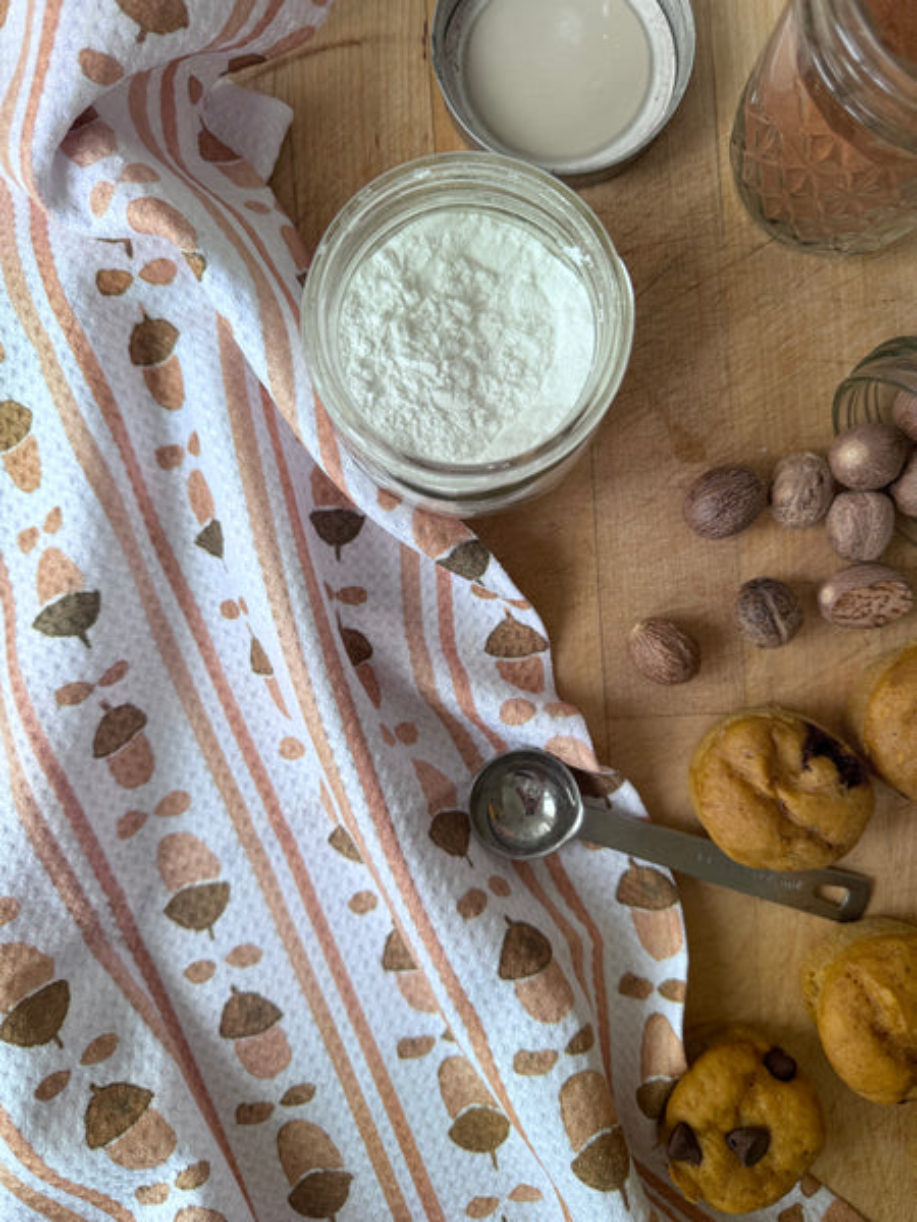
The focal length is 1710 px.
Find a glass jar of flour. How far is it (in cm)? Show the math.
Location: (465, 328)
Opposite edges: (465, 153), (465, 516)
Apparent span = 516 - 153 = 363 px
Physical span ~ 9.2 cm
Depth = focal length * physical span / apparent span = 1710 * 9.2 / 363 = 43.3 cm
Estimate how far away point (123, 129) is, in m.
0.444
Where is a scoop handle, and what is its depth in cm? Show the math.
Location: (724, 868)
Opposite edges: (583, 821), (865, 907)
Apparent span = sqrt((865 - 583)**2 + (907 - 821)**2) = 295 px
Physical span ~ 8.1 cm
Depth = focal length * physical span / apparent span = 1710 * 8.1 / 295 = 47.0 cm
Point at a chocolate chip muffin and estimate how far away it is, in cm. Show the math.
Location: (740, 1125)
Opposite edges: (724, 1212), (761, 1033)
Apparent span = sqrt((761 - 724)**2 + (1212 - 1033)**2) = 183 px
Physical span ~ 4.9 cm
Depth = focal length * physical span / apparent span = 1710 * 4.9 / 183 = 45.8 cm
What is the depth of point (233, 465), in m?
0.459
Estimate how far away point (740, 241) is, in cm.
47.4
